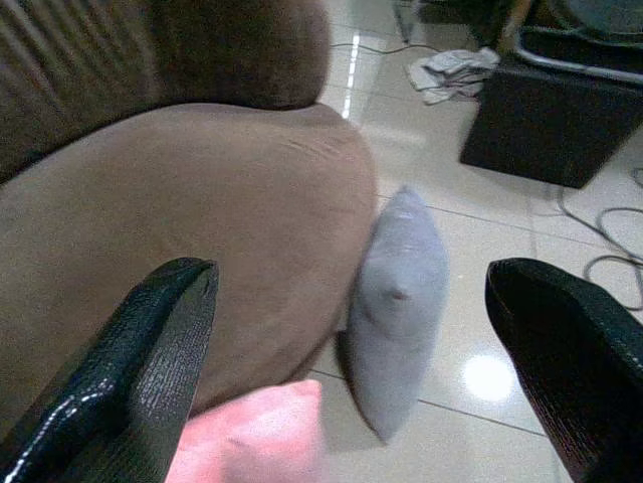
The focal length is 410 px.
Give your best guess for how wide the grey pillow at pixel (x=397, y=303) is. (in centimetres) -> 13.6 centimetres.
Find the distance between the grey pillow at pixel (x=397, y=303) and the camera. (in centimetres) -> 53.0 centimetres.
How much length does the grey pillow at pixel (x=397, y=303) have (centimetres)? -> 41.8 centimetres.
